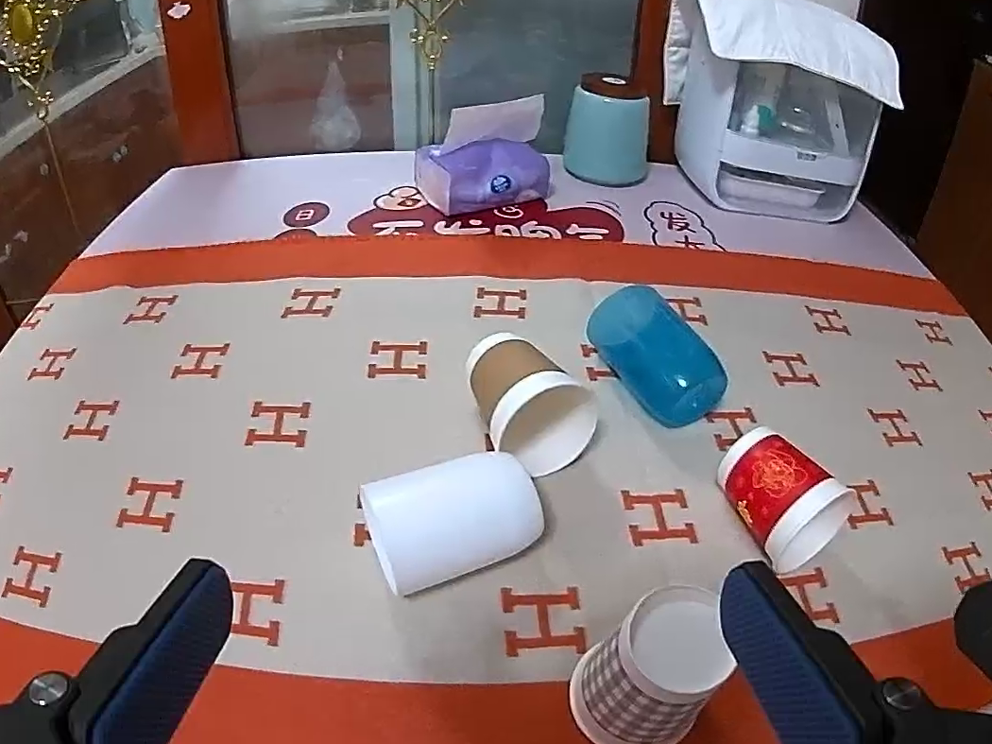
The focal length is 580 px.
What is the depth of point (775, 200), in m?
0.67
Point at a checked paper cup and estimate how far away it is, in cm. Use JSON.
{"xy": [648, 674], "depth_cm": 21.2}
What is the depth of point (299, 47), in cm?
70.1
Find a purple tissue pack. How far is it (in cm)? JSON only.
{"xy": [483, 173], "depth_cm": 62.1}
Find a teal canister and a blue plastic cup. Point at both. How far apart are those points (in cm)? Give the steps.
Teal canister: pixel (606, 130), depth ≈ 66.0 cm
Blue plastic cup: pixel (658, 357), depth ≈ 40.4 cm
Offset in the image plane ≈ 31.0 cm
Depth offset = 66.0 - 40.4 = 25.6 cm
Total distance = √(offset in the image plane² + depth offset²) = √(31.0² + 25.6²) = 40.2 cm
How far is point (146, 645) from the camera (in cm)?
7.8
